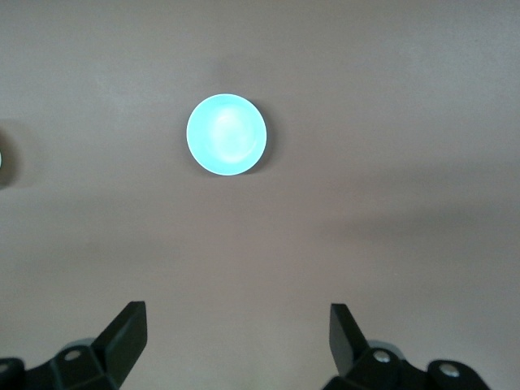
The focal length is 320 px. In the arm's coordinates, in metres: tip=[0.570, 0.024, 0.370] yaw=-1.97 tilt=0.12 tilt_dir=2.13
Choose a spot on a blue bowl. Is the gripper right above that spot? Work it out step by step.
Blue bowl: pixel (226, 133)
Where the gripper would land: (269, 184)
Gap right in the picture ≈ -0.068 m
Gap up in the picture ≈ 0.084 m
Picture right, in the arm's axes = (cos(yaw), sin(yaw)) = (cos(-1.97), sin(-1.97)) = (-0.389, -0.921)
Picture up, in the arm's axes = (-sin(yaw), cos(yaw)) = (0.921, -0.389)
Move = gap right × picture right + gap up × picture up = -0.068 × (-0.389, -0.921) + 0.084 × (0.921, -0.389) = (0.104, 0.030) m
New position = tip + move = (0.570, 0.024) + (0.104, 0.030) = (0.674, 0.054) m
Distance to move = √(0.104² + 0.030²) = 0.108 m
Lined up (within 0.02 m)? 0.108 ≥ 0.02, so no
